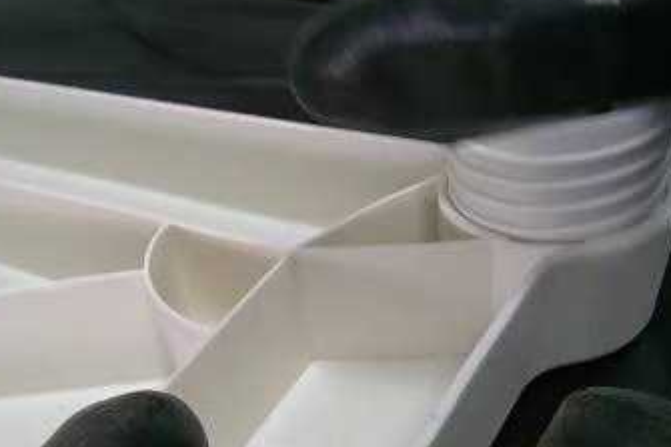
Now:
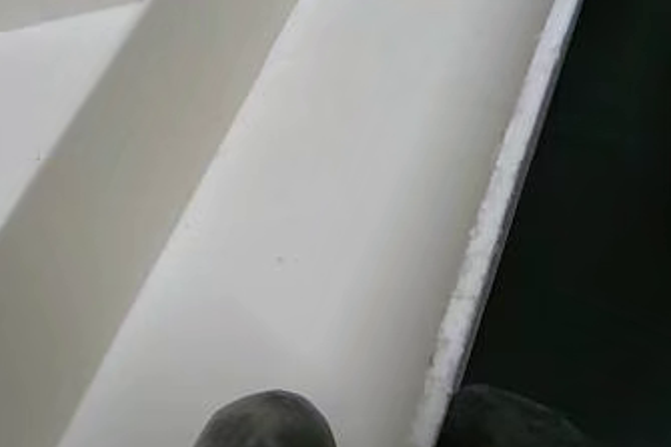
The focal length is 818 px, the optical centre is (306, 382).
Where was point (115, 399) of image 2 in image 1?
out of view
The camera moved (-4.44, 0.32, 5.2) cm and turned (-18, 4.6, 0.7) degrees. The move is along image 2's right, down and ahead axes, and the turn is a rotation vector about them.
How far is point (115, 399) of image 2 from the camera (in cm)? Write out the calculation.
Match in image 1: out of view, so can't triangulate
Depth ≈ 15.8 cm
